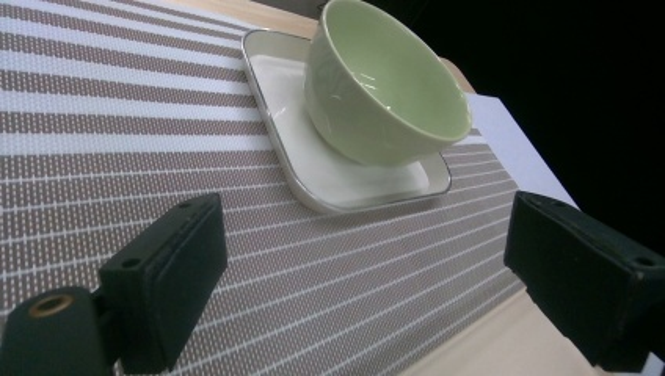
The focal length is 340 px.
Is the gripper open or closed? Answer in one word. Open
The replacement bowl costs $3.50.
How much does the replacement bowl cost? $3.50
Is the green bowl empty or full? The green bowl looks empty.
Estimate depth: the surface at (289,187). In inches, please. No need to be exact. Looks like 8 in.
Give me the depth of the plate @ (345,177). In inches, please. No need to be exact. Approximately 9 in.
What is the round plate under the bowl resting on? The plate isn't round; it is rectangular with rounded corners, and it rests on a striped mat.
